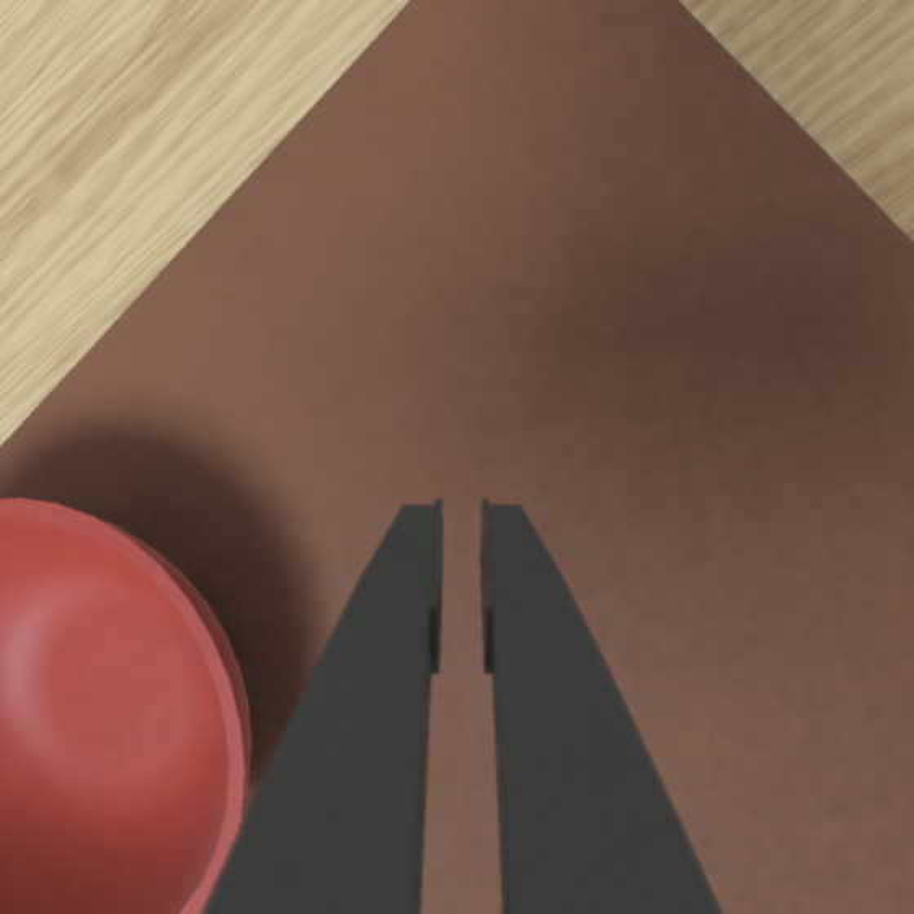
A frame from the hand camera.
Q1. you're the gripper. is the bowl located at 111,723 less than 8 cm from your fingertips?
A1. nope

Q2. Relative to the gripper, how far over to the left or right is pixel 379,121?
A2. left 1.7 cm

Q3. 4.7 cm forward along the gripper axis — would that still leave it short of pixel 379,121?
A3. yep

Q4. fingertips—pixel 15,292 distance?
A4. 14.1 cm

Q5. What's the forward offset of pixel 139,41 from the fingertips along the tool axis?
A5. 11.3 cm

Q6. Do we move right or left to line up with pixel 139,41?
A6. left

